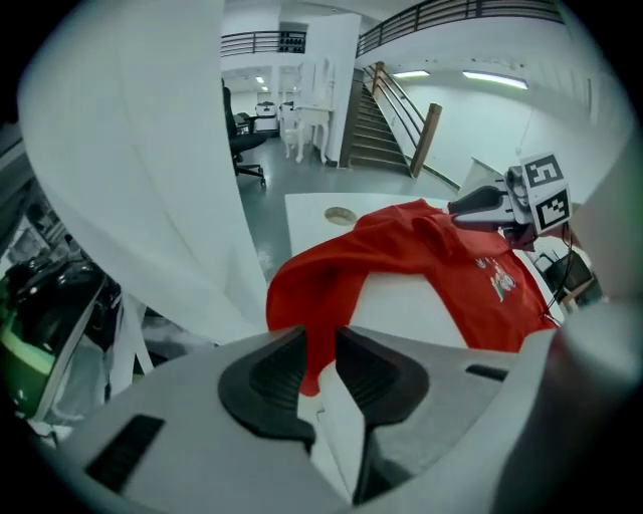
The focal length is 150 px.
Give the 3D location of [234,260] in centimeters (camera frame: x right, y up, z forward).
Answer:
(-18.1, -1.2, 30.0)

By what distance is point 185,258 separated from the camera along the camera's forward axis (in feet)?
0.475

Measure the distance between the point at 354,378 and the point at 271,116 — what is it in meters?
5.242

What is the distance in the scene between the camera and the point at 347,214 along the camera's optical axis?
26.9 cm

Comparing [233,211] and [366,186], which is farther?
[366,186]

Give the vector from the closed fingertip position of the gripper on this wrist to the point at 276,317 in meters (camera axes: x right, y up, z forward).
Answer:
(-0.051, -0.011, 0.036)

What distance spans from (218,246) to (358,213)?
0.255 metres

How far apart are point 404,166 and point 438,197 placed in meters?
0.861

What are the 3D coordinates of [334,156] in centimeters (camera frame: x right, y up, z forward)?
(19.8, 133.5, 183.2)

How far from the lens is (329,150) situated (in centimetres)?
187.6

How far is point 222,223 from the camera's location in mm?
245

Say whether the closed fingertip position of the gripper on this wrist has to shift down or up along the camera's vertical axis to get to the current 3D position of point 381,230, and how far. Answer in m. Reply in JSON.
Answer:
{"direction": "up", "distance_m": 0.086}

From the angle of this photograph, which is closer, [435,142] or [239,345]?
[239,345]

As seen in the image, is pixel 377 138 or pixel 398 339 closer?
pixel 398 339

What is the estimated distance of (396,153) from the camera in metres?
2.257

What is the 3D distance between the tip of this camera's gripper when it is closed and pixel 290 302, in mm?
55

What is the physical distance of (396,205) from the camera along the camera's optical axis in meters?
0.296

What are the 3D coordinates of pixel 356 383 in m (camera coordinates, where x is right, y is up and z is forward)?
(0.025, -0.087, 0.082)

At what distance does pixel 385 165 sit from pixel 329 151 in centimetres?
99.4

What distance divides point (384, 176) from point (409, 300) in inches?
93.21

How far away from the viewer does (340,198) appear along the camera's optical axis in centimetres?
30.6

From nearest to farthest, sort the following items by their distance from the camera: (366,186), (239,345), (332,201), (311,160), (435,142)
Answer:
(239,345) < (332,201) < (366,186) < (311,160) < (435,142)

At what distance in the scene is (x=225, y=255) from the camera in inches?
10.00

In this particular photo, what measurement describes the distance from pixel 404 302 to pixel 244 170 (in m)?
1.688

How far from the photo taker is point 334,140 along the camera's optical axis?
1.686 m

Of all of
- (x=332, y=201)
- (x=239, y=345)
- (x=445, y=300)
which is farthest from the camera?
(x=332, y=201)

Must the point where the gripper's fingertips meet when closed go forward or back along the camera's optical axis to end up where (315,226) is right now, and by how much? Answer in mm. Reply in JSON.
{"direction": "forward", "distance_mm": 127}
